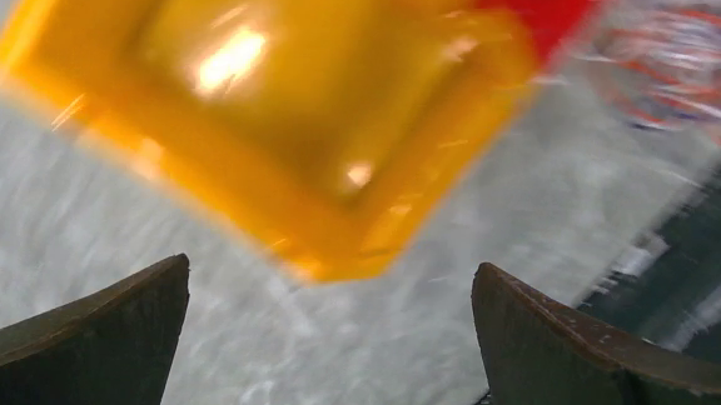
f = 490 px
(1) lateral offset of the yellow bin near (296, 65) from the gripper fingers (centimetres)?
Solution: 2.2 cm to the left.
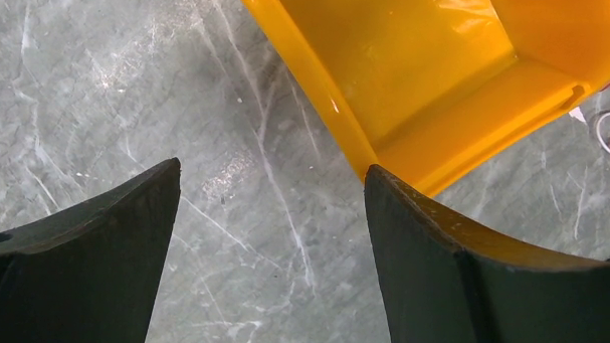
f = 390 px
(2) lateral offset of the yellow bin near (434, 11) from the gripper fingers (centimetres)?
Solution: 8.4 cm to the right.
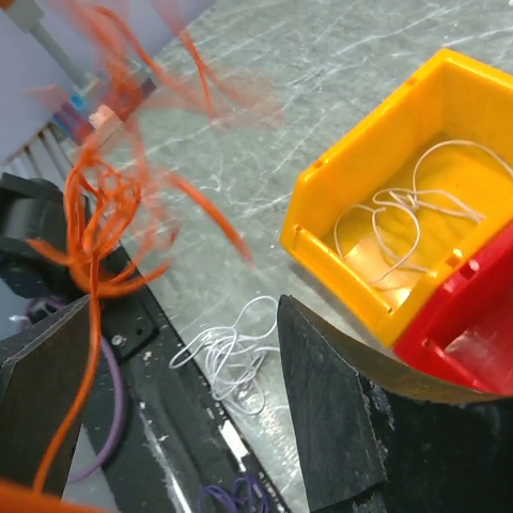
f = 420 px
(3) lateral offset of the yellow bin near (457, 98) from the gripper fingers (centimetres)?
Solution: 19.3 cm to the right.
